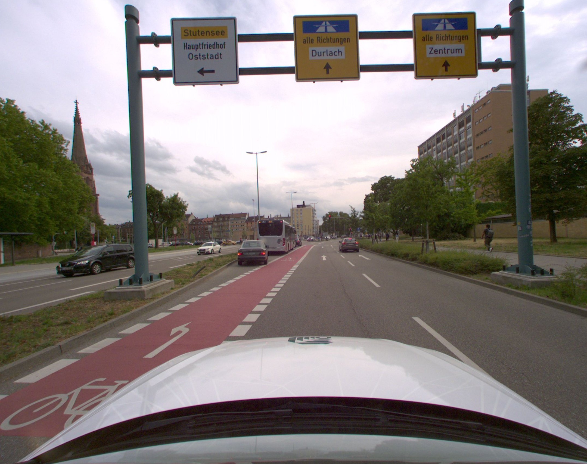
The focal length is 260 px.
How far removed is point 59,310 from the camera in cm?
577

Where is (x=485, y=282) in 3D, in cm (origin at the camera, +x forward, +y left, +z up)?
(740, -562, -145)

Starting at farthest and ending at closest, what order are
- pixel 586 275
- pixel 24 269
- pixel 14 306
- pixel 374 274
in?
pixel 24 269 → pixel 374 274 → pixel 14 306 → pixel 586 275

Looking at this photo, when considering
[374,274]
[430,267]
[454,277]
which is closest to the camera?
[454,277]

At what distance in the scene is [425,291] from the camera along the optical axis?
696 centimetres

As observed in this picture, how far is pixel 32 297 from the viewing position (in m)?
8.56

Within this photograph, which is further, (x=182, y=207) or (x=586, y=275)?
(x=182, y=207)

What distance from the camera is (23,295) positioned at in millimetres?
9342

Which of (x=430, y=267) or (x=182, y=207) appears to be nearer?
(x=430, y=267)

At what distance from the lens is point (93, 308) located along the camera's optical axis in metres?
5.78

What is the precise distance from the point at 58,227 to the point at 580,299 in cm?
5807

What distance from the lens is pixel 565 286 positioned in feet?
17.8

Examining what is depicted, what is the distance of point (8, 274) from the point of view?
688 inches

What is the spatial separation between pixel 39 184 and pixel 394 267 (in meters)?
37.5

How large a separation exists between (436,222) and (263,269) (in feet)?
112

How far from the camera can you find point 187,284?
8.63m

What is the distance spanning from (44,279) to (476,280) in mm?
20400

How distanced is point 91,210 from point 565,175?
6294cm

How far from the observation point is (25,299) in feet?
27.4

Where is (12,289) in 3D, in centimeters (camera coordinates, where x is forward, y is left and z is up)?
(1134, 1143, -234)

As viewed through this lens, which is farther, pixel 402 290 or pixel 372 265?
pixel 372 265

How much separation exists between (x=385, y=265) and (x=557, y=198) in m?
14.6

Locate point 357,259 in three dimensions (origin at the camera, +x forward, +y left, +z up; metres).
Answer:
(17.65, -4.41, -1.85)
